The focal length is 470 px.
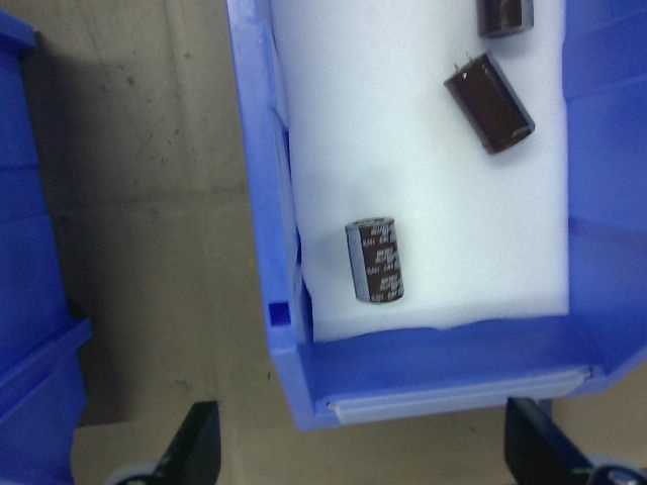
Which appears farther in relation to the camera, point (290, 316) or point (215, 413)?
point (290, 316)

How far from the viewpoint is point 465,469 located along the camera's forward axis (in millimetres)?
357

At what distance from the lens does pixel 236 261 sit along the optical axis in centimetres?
32.2

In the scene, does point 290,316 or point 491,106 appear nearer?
point 290,316

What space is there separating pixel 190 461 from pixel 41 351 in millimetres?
199

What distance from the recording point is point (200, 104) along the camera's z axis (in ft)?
0.995

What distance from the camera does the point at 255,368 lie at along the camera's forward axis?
0.336 metres

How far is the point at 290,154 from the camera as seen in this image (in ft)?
0.966

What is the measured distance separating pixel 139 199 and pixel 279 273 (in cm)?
16.5

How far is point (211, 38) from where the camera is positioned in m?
0.296

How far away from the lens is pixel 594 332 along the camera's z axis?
0.292 m

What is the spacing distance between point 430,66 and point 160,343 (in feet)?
0.852

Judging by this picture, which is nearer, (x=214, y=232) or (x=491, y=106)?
(x=491, y=106)

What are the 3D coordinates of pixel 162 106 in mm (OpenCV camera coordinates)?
(-107, -88, 303)

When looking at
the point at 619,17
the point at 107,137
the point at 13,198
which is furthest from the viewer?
the point at 107,137

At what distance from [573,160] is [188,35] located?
257 mm

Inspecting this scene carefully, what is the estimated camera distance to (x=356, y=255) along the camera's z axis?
0.898 ft

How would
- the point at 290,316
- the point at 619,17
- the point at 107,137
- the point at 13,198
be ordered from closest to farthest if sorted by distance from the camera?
1. the point at 290,316
2. the point at 619,17
3. the point at 13,198
4. the point at 107,137

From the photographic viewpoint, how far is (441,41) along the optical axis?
0.287 m

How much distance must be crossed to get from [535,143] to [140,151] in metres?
0.257

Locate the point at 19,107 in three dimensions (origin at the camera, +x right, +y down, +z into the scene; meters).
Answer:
(-0.191, -0.083, 0.289)

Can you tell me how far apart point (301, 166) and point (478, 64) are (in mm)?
119

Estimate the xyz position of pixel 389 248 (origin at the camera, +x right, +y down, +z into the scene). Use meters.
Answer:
(0.036, 0.004, 0.271)
